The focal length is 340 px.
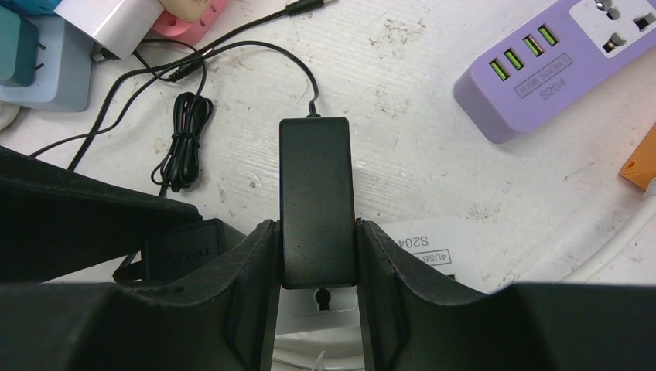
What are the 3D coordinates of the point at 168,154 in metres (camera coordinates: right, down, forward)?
(-0.101, -0.020, 0.214)

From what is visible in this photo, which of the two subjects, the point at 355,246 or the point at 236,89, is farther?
the point at 236,89

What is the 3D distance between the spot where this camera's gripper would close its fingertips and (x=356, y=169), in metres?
0.072

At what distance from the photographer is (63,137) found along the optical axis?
0.771 feet

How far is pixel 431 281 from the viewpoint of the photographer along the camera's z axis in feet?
0.258

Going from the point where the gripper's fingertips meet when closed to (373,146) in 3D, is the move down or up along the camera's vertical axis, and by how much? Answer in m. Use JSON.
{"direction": "up", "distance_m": 0.043}

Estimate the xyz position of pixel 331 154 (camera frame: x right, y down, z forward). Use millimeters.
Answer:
(2, -12, 137)

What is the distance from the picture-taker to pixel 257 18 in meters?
0.234

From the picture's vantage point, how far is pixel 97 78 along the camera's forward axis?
239 millimetres

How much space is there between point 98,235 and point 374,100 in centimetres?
16.6

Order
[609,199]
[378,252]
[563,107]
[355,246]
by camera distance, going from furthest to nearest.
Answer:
[609,199], [563,107], [355,246], [378,252]

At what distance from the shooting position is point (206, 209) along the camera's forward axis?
217 millimetres

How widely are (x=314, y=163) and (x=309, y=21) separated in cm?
14.0

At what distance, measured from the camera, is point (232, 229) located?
148mm

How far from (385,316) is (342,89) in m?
0.171

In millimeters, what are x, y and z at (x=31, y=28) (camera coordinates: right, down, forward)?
(-184, -98, 208)

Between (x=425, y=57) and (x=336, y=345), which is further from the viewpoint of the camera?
(x=425, y=57)

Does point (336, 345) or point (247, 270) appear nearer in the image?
point (247, 270)

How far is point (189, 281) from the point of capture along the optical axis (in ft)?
0.257

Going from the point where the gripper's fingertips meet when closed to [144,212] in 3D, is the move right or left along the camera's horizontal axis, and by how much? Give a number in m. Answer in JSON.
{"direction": "left", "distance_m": 0.067}

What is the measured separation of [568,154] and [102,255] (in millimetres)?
250

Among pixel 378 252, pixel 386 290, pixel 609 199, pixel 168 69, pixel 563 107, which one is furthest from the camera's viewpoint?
pixel 168 69

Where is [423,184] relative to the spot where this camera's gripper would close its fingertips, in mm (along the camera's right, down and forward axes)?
(63, -19, 57)

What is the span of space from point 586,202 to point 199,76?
0.258 m

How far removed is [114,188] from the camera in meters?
0.123

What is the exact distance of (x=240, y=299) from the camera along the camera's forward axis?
0.073m

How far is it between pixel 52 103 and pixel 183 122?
0.282ft
